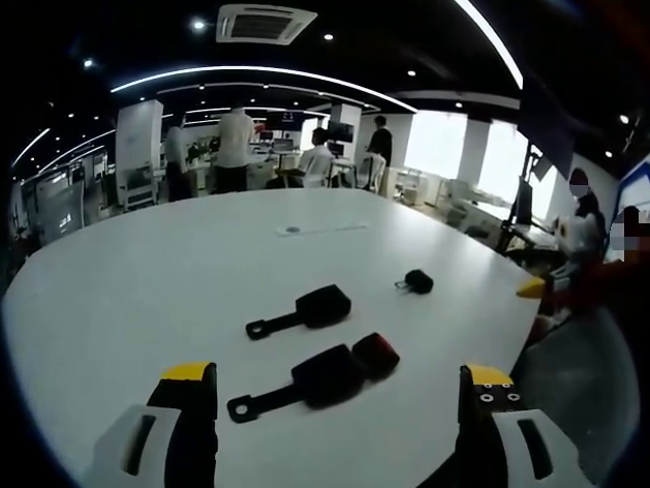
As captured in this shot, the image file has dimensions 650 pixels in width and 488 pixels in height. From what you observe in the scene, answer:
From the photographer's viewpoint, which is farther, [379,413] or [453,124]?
[453,124]

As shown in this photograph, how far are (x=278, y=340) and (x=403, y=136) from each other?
6.172 metres

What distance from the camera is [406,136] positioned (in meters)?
5.102

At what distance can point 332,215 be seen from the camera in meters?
0.787

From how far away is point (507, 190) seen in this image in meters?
3.293

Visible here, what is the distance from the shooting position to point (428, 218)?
93.4 centimetres

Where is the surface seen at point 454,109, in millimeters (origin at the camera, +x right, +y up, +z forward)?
(2987, 3303, 3818)

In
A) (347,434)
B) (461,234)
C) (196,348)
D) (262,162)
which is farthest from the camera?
(262,162)

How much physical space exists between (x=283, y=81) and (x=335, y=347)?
5.716 meters

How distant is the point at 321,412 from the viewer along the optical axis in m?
0.185

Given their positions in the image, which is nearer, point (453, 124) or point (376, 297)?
point (376, 297)

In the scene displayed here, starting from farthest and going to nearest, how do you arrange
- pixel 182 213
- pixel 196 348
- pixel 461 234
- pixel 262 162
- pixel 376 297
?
pixel 262 162
pixel 461 234
pixel 182 213
pixel 376 297
pixel 196 348

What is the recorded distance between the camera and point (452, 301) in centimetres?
38.1

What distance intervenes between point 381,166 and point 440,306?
310.5cm

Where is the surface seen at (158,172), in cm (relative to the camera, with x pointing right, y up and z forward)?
(-233.4, 106.0, 230.4)

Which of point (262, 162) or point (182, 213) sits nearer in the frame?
point (182, 213)

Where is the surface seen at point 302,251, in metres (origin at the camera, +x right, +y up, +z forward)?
(-0.053, -0.018, 0.513)

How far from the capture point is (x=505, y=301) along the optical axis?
38.5 cm

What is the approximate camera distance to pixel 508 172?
319.5 cm

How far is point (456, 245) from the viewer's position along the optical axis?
2.190ft

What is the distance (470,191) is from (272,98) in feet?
19.251

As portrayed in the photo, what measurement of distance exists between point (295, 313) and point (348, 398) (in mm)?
150

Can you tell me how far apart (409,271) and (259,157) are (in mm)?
3169
